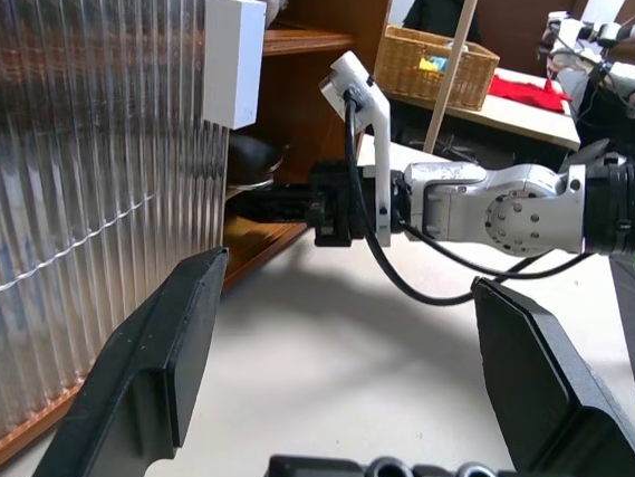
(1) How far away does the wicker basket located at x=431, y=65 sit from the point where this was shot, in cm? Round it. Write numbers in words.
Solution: ninety-seven centimetres
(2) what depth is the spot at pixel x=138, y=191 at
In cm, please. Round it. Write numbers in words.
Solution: twenty centimetres
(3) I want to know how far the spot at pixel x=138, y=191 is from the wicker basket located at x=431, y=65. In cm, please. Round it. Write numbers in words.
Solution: ninety-one centimetres
